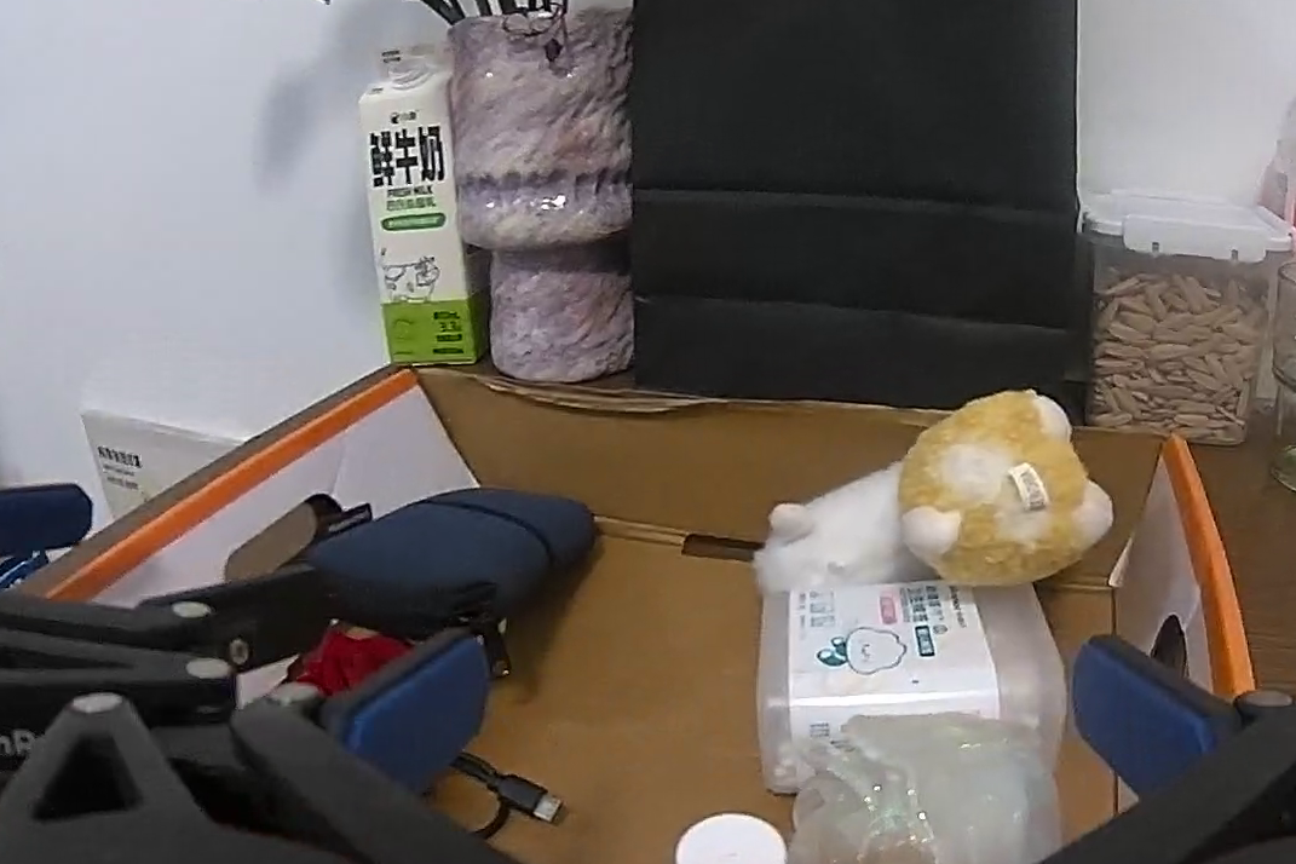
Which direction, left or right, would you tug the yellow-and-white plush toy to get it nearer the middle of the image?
left
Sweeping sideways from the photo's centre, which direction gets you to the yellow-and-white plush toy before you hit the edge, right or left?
right
